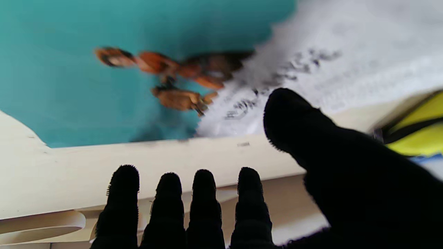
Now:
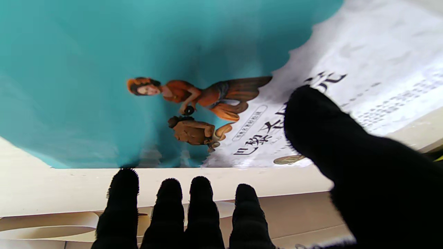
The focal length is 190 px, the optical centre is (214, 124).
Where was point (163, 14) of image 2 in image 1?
out of view
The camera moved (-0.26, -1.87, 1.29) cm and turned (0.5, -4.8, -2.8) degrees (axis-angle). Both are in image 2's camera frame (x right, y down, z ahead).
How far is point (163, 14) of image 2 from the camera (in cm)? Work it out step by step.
In image 1: out of view, so can't triangulate
Depth ≈ 6.2 cm
